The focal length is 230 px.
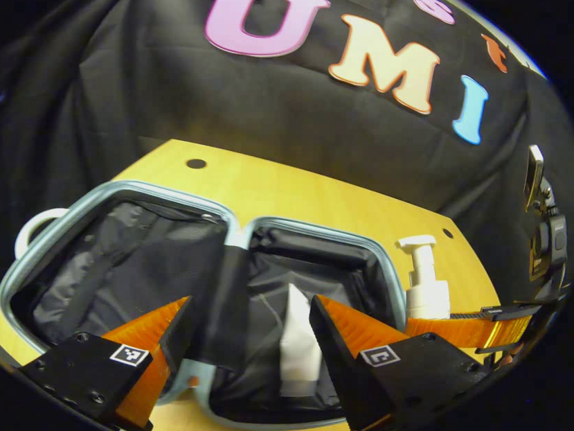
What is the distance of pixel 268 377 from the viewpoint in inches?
7.18

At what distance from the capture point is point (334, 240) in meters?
0.33

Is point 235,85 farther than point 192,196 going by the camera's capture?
Yes

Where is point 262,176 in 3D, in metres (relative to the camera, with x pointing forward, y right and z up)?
(0.566, -0.064, 0.116)

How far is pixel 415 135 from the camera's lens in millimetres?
587

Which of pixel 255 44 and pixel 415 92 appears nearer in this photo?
pixel 255 44

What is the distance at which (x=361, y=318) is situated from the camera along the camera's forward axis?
0.361 feet

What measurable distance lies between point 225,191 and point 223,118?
283 millimetres

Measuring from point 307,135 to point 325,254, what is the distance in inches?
17.19

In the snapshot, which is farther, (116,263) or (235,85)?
(235,85)

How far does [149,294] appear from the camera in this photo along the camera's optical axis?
19.8 cm

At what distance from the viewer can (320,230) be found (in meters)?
0.32

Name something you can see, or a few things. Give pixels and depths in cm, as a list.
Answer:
- white tube (297, 337): 22.3 cm

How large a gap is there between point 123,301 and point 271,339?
18.0 cm

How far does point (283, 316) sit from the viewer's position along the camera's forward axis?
0.26 meters

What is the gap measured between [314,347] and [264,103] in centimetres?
61.9

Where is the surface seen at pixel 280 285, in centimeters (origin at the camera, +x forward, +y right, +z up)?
(29.7, -0.7, -11.2)

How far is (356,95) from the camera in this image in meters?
0.51
